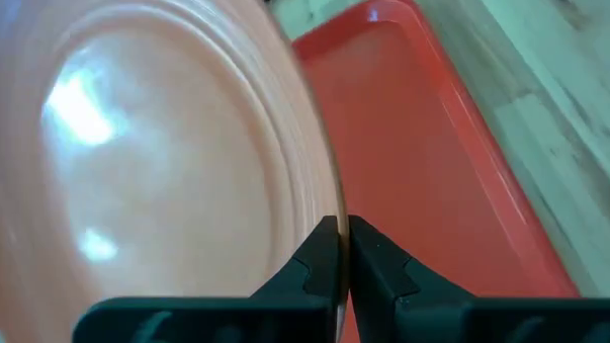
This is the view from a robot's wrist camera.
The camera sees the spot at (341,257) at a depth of 8.5 centimetres.
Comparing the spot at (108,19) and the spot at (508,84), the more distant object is the spot at (508,84).
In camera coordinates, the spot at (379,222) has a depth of 31.2 centimetres.
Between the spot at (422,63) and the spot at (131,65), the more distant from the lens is the spot at (422,63).
